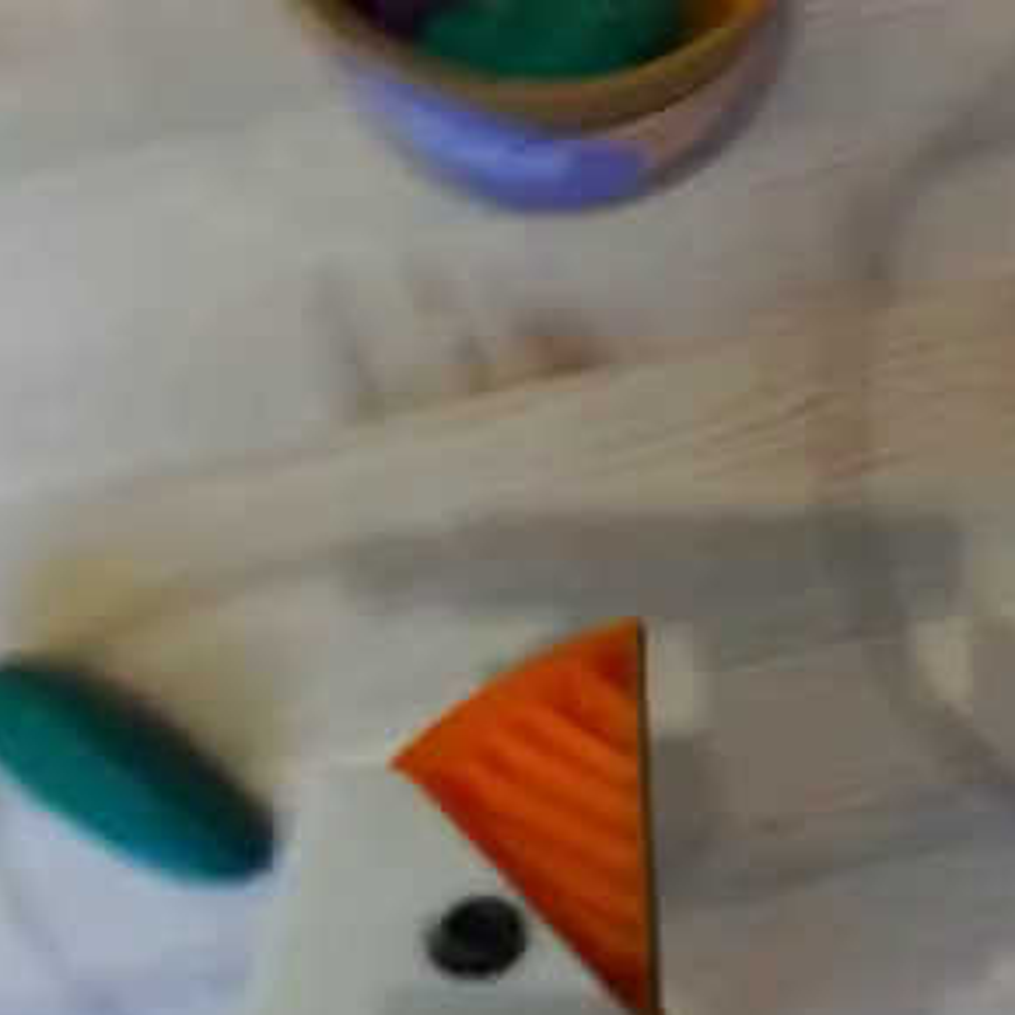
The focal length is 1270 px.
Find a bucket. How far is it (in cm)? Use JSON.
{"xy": [572, 141], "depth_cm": 29.4}
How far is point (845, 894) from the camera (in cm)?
36.3
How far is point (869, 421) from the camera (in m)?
0.364
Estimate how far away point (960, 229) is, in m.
0.365
